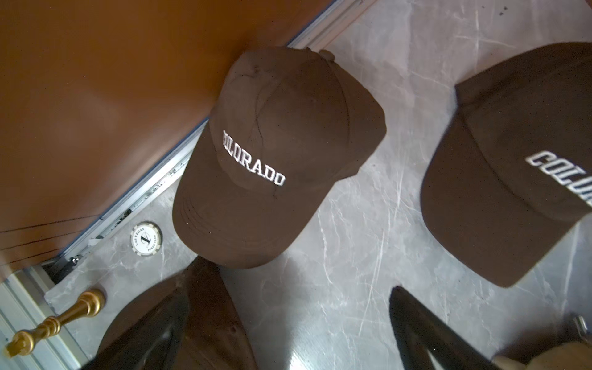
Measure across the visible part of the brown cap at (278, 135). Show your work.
Physical size ~ 21.7 cm
Opposite edges: (182, 240), (341, 68)
Size in the image = sqrt((341 - 182)**2 + (240 - 68)**2) = 234 px
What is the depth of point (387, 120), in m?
0.24
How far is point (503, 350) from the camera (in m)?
0.24
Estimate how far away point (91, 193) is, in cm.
25.0
